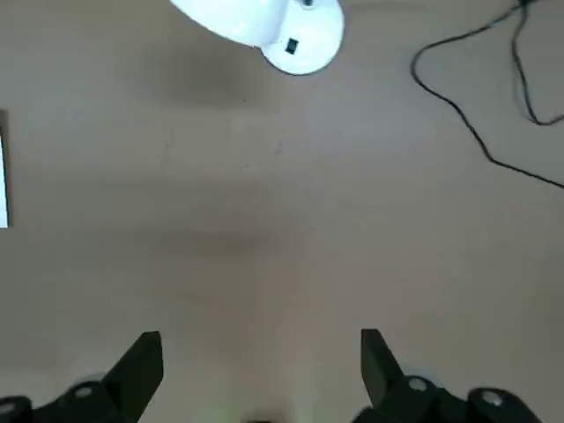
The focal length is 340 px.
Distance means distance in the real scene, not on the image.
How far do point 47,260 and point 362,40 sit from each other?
664mm

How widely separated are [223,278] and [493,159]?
1.686 feet

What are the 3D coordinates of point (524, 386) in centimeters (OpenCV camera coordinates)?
(46.0, 33.1, 64.6)

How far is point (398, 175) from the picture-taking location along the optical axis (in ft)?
1.907

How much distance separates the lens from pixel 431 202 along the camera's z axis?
588mm

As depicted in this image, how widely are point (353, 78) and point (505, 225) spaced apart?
0.366 metres

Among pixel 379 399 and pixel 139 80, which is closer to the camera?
pixel 379 399

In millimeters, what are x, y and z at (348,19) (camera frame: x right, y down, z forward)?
(103, -306, 536)

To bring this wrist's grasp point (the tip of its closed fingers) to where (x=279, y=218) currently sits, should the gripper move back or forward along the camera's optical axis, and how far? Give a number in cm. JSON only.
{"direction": "forward", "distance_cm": 44.1}

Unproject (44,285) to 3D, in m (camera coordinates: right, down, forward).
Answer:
(-0.437, 0.132, 0.620)

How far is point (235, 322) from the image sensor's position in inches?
25.01

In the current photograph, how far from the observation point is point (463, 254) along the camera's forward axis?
0.603 metres

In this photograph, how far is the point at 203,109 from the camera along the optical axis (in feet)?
1.844

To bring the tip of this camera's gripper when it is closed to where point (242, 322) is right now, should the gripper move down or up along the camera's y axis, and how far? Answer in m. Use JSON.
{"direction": "down", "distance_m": 0.149}

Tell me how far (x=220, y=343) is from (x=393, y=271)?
13.69 inches

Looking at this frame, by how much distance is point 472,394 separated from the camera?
93 millimetres

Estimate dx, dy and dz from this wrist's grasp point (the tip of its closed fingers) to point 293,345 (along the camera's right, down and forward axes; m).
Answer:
(0.027, 0.196, 0.486)

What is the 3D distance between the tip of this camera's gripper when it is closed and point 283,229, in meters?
0.446

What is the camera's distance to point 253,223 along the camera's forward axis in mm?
599

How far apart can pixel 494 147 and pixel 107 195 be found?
66.6 cm

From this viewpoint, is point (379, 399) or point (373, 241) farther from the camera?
point (373, 241)

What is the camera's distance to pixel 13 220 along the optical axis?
1.959ft

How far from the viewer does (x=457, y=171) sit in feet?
1.899

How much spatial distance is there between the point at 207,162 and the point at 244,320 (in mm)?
296
